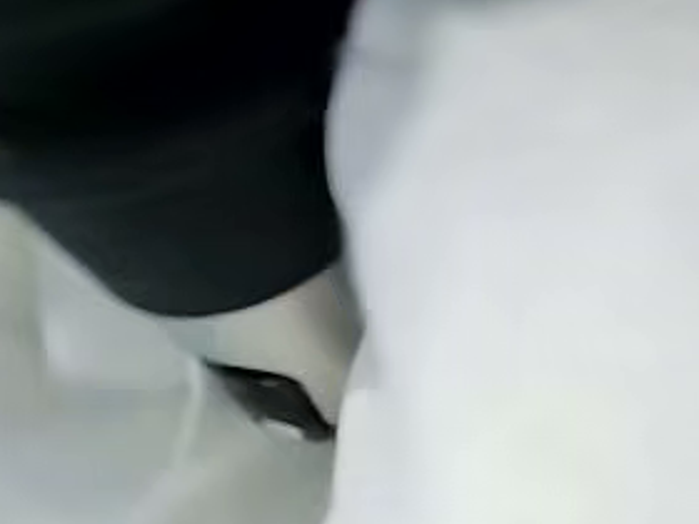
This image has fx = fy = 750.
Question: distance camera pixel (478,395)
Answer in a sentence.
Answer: In camera coordinates, pixel (478,395) has a depth of 8.6 cm.

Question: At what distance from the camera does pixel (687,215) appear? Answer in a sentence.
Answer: The image puts pixel (687,215) at a depth of 6.9 cm.

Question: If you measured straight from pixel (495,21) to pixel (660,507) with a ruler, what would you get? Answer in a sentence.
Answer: The vector from pixel (495,21) to pixel (660,507) has a length of 5.4 cm.

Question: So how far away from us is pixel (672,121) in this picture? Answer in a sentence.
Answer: The z-distance from the camera to pixel (672,121) is 7.0 cm.

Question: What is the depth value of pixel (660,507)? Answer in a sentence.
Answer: Along the camera's viewing axis, pixel (660,507) is 7.3 cm out.

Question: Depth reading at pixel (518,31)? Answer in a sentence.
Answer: The camera is separated from pixel (518,31) by 7.7 cm.

